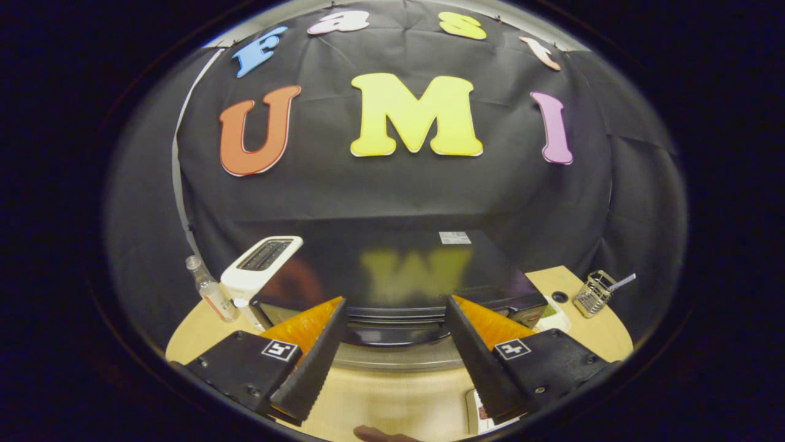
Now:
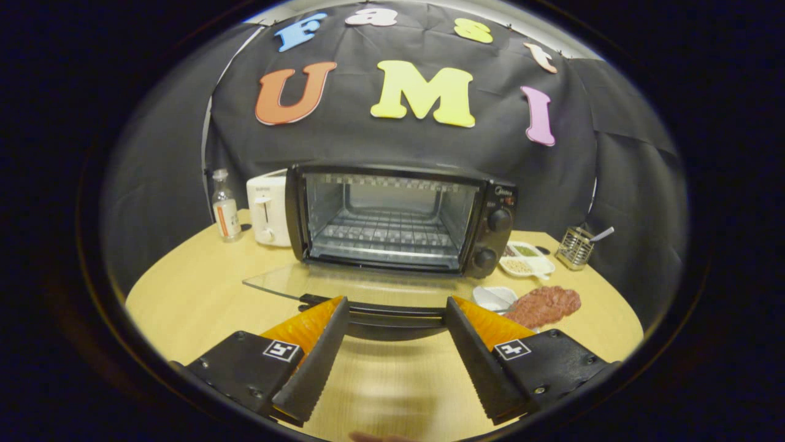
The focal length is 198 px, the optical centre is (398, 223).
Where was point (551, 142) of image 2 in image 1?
[569, 160]
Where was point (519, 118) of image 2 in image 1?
[533, 134]
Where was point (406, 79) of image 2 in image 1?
[390, 98]
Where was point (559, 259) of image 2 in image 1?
[576, 306]
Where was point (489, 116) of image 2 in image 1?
[499, 137]
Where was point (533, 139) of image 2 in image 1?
[550, 160]
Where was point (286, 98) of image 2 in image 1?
[249, 140]
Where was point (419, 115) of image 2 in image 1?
[413, 148]
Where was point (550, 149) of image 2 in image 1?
[567, 168]
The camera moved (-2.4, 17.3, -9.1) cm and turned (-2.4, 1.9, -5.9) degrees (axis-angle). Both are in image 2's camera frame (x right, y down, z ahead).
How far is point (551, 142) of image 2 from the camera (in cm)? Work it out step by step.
Same point in image 1: (569, 160)
Lens distortion: too large to triangulate
Depth by eye ~ 56.5 cm
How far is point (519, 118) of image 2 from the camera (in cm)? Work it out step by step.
Same point in image 1: (533, 134)
Lens distortion: too large to triangulate
Depth by eye ~ 54.5 cm
